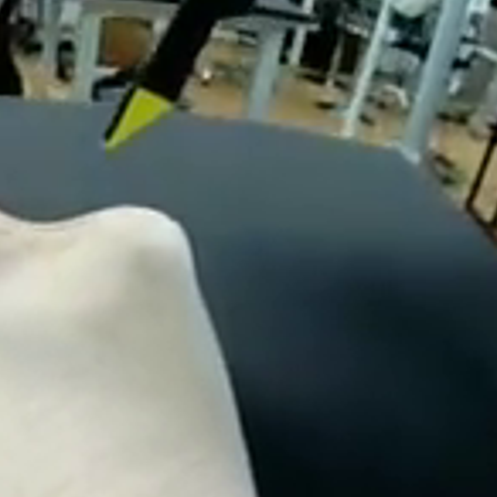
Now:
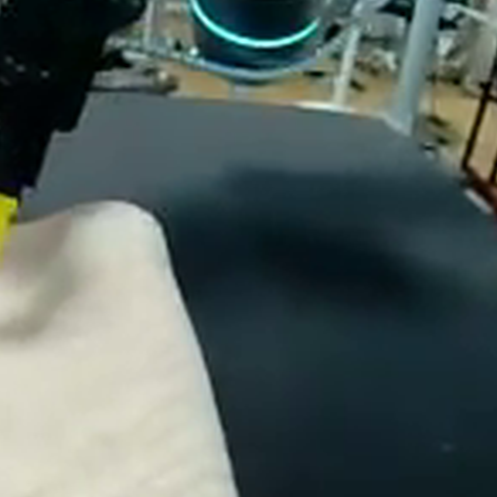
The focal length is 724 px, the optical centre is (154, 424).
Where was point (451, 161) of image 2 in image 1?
[456, 200]
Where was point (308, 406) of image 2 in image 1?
[323, 424]
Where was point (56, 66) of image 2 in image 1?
moved
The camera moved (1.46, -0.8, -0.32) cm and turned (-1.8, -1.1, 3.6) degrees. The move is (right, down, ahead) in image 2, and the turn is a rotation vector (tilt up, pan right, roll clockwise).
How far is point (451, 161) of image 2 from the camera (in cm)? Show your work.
Same point in image 1: (456, 200)
Lens distortion: too large to triangulate
Depth ≈ 267.2 cm
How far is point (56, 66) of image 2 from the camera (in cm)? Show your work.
Same point in image 1: it moved, so can't triangulate
Depth ≈ 35.3 cm
